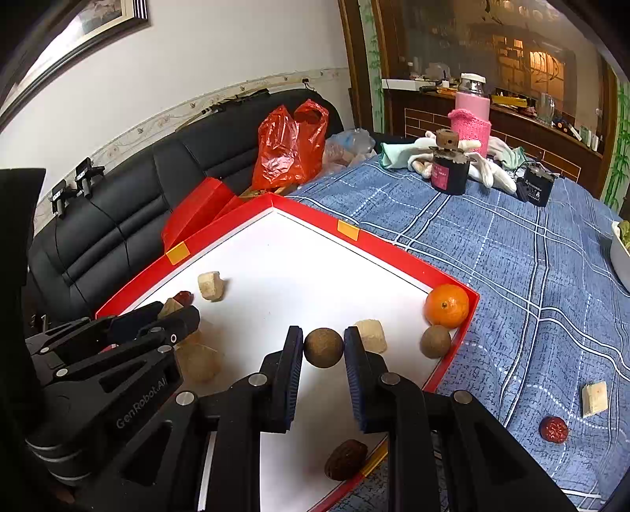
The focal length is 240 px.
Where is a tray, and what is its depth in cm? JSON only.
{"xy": [391, 254], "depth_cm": 20.6}
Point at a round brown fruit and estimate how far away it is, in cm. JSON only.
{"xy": [324, 348], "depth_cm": 11.1}
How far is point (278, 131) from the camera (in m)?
0.748
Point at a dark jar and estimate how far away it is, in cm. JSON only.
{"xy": [449, 171], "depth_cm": 28.2}
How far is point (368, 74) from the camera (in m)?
1.172
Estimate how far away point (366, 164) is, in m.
0.374
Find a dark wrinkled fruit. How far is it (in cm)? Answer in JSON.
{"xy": [345, 459], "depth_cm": 10.0}
